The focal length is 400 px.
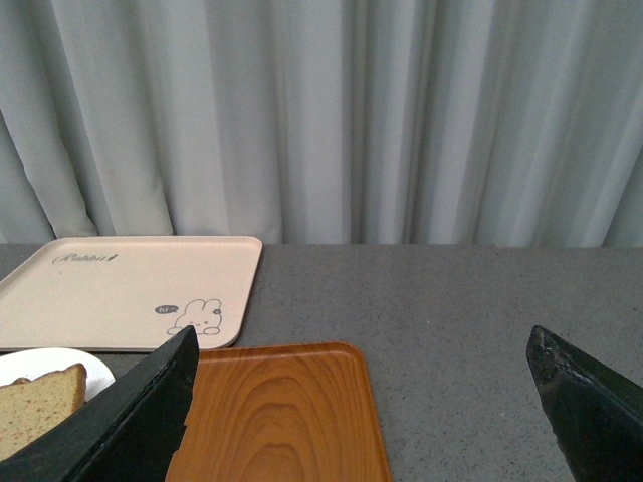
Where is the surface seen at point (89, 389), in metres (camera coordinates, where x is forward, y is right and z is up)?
(0.404, -0.236, -0.146)

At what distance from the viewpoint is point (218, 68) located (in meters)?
0.545

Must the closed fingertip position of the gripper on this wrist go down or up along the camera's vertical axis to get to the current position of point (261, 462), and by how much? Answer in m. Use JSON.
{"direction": "down", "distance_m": 0.172}

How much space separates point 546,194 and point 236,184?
51.4cm

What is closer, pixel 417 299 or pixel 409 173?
pixel 417 299

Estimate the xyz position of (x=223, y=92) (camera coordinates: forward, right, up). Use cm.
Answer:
(56.3, -13.9, 21.6)

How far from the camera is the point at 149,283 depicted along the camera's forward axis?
1.975ft

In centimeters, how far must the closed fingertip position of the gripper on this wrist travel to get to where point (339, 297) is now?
47.4

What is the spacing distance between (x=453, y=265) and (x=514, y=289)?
3.87 inches

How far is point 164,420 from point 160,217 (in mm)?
653

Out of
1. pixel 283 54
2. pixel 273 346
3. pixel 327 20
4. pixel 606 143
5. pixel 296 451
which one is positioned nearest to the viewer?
pixel 296 451

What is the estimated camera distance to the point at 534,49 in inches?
22.54

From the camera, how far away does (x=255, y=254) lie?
0.668m

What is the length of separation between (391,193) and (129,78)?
42.9 centimetres

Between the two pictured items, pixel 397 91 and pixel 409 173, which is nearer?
pixel 397 91

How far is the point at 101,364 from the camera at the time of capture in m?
0.419

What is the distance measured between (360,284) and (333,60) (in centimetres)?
32.2

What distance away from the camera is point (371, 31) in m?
0.566

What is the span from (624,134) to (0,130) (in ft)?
3.080

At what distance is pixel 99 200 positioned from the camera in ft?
2.193

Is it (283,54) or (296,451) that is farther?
(283,54)

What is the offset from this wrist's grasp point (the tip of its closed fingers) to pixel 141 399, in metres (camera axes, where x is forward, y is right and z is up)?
(-0.027, -0.041, -0.006)

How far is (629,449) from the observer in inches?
2.79

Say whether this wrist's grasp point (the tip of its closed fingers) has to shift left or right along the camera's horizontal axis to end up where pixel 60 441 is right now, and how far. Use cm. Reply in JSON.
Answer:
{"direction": "left", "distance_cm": 5.0}

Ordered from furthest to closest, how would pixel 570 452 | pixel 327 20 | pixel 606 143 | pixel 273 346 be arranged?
pixel 606 143, pixel 327 20, pixel 273 346, pixel 570 452

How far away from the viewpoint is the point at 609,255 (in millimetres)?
664

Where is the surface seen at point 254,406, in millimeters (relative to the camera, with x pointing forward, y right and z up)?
(408, -69, -164)
